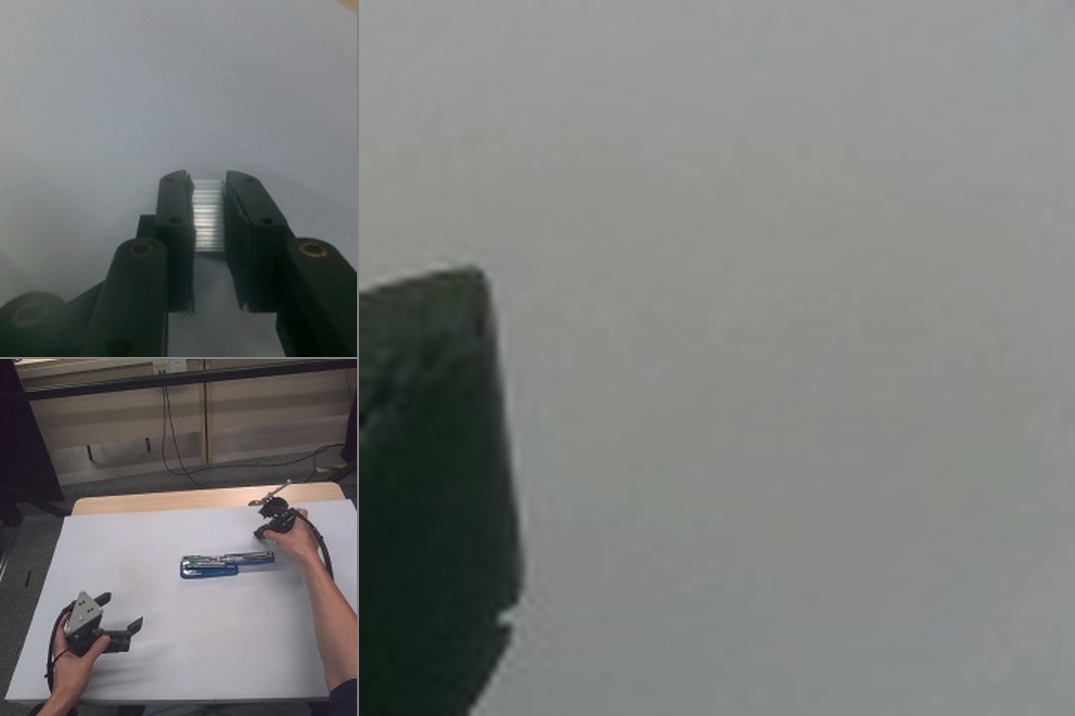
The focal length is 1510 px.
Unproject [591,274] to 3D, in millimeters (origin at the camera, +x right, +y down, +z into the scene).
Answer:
(-17, -13, 229)

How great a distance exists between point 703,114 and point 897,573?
9.8cm

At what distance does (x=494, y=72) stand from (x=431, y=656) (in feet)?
0.64

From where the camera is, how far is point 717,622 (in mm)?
183

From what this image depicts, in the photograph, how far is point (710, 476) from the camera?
198 mm

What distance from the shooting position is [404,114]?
0.26m

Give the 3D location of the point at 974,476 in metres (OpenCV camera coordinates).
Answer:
(0.033, 0.015, 0.191)

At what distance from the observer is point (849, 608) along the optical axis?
0.18 metres

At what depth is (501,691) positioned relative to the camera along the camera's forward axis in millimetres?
183

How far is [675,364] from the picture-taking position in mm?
213

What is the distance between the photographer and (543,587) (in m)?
0.19

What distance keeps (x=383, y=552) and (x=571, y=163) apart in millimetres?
170

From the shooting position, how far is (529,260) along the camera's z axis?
0.23m

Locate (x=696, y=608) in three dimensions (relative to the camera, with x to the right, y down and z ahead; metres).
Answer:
(-0.001, 0.029, 0.185)

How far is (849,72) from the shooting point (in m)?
0.25
